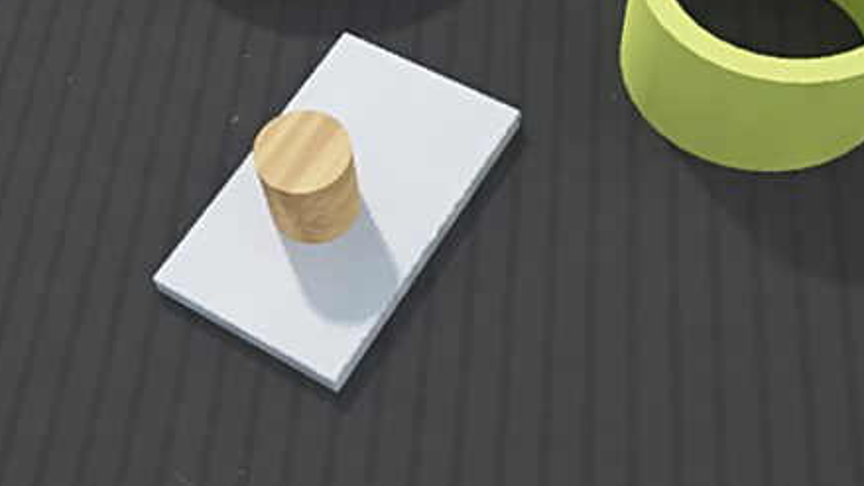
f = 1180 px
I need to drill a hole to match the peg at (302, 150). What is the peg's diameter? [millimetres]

30

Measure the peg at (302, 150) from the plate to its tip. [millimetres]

32

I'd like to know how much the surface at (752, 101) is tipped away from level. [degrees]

90

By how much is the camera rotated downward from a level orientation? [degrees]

61

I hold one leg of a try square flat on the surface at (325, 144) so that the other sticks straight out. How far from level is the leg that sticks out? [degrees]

90

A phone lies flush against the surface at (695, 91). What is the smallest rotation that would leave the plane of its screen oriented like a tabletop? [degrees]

90

